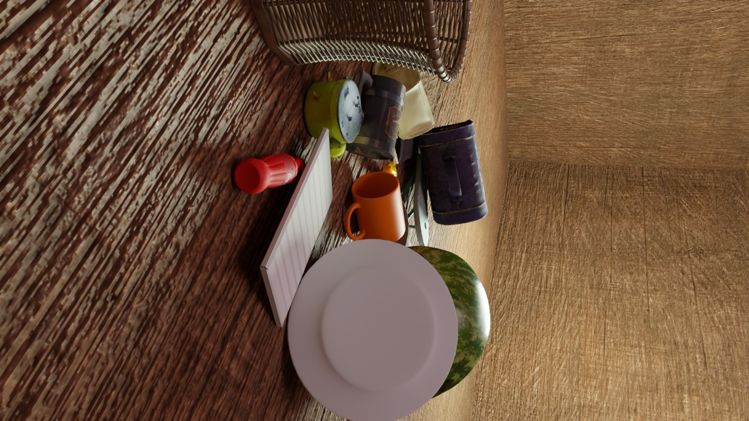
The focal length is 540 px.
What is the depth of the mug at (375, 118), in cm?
79.8
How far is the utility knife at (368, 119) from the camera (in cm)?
87.4
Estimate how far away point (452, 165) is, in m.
1.121
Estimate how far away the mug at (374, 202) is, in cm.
87.5
